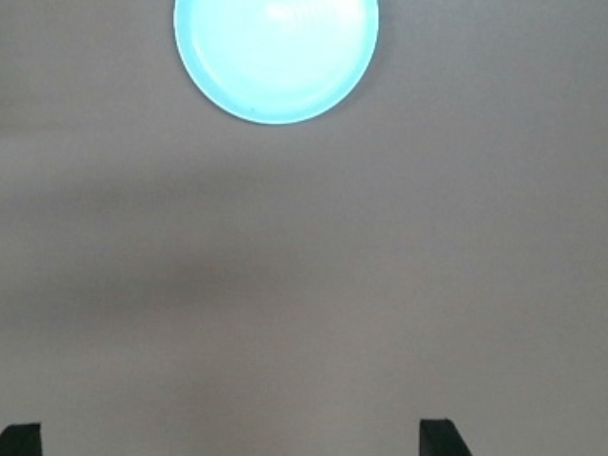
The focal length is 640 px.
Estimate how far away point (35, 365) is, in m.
0.672
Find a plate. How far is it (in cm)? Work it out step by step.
Position in the image: (275, 7)
Endpoints: (174, 18), (377, 18)
Size in pixels = 377 − 174 = 203 px
Real size ≈ 18.6 cm
Distance from the camera = focal length × real size ÷ size in pixels = 640 × 18.6 ÷ 203 = 58.6 cm
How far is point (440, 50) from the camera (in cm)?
59.6
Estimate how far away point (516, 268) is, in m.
0.638
